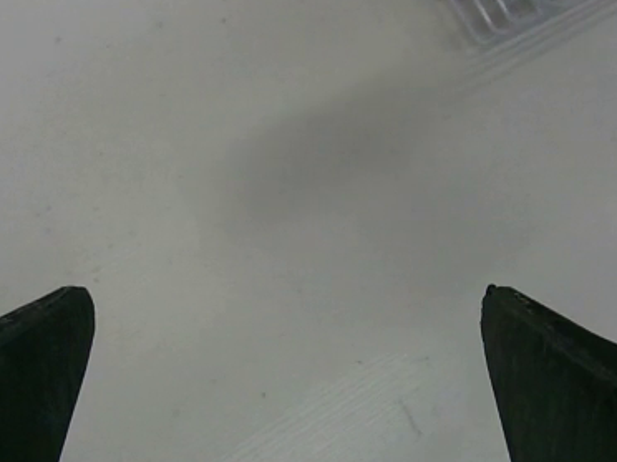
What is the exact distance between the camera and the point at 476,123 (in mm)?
564

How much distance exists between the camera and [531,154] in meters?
0.576

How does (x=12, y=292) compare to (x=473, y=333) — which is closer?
(x=12, y=292)

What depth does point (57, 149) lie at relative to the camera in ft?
1.450

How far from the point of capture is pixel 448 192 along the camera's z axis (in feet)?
1.762

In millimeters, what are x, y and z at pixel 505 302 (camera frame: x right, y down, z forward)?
(40, 15, 133)

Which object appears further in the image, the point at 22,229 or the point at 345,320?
the point at 345,320

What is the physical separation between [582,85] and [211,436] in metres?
0.468

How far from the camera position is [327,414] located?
1.503 feet

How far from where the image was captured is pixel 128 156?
45.7 cm

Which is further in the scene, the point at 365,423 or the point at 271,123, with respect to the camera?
the point at 271,123

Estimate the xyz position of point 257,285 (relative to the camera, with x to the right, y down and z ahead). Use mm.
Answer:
(-36, 39, 465)

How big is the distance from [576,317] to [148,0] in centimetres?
43.3

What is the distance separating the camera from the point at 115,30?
18.79 inches

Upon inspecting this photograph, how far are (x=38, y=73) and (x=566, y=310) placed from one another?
45.4 centimetres

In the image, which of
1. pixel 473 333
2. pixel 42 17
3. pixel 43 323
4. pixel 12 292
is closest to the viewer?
pixel 43 323

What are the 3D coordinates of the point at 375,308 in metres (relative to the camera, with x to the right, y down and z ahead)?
(0.051, 0.059, 0.490)

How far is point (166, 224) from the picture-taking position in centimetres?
45.4

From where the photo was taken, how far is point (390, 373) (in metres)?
0.481

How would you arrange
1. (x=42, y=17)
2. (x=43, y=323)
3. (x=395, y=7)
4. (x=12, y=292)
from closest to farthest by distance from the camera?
(x=43, y=323)
(x=12, y=292)
(x=42, y=17)
(x=395, y=7)

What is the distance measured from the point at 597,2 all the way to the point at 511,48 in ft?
0.442

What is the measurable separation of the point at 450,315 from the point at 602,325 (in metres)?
0.150

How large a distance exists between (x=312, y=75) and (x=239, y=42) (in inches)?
2.49
